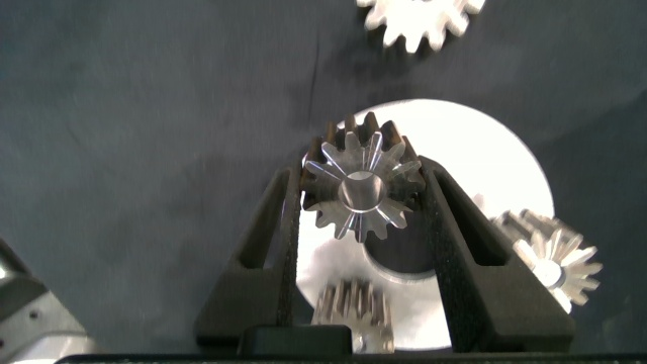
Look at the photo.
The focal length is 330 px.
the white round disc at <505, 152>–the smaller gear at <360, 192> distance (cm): 9.0
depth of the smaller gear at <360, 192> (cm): 10.8
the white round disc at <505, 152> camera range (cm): 15.6
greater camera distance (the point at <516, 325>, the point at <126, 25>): point at <126, 25>
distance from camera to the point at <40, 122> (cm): 18.8
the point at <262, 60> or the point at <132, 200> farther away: point at <132, 200>
